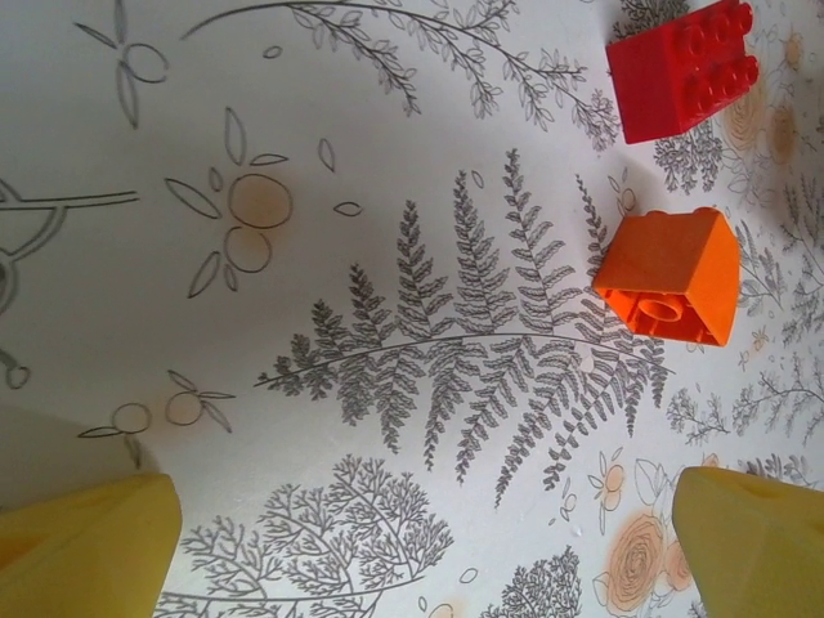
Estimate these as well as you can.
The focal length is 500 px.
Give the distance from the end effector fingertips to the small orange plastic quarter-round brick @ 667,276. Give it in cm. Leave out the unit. 9.8
